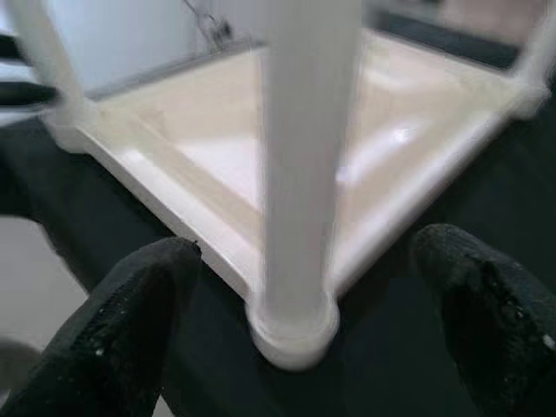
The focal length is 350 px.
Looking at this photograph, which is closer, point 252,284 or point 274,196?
point 274,196

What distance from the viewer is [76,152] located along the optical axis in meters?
0.342

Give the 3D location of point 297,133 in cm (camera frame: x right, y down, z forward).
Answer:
(0.6, -2.3, 11.4)

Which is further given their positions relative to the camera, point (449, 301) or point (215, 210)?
point (215, 210)

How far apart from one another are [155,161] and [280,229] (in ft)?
0.653

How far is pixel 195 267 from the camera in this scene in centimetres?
9.8

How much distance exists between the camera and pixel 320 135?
115 mm

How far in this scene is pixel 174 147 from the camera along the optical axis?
1.058ft

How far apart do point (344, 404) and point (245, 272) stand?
0.308ft

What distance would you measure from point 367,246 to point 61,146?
0.307 meters

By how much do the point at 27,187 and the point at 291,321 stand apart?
27.9 cm

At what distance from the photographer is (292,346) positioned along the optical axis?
0.186m

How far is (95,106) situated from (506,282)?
379 mm

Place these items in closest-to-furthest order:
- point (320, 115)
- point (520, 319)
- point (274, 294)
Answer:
point (520, 319) → point (320, 115) → point (274, 294)

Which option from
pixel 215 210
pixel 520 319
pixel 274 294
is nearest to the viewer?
pixel 520 319

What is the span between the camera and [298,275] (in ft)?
0.537

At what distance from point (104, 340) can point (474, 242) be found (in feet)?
0.265

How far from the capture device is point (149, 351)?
0.235ft

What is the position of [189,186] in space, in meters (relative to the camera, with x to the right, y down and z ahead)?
(-0.072, -0.016, 0.287)

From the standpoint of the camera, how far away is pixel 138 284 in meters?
0.071

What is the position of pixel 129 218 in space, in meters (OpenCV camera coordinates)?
(-0.122, 0.011, 0.286)

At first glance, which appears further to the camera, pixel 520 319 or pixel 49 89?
pixel 49 89

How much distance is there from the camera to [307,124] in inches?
4.42
